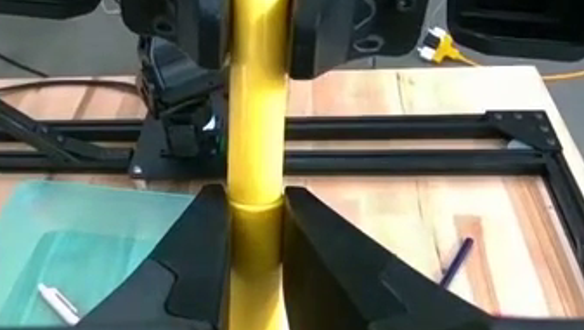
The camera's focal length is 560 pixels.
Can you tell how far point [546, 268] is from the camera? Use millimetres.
547 mm
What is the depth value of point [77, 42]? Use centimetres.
240.4 cm
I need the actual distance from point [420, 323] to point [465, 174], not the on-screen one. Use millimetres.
589 mm
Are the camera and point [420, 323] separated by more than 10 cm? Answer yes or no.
no
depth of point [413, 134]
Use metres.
0.658 m
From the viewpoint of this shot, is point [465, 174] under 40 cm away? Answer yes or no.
no
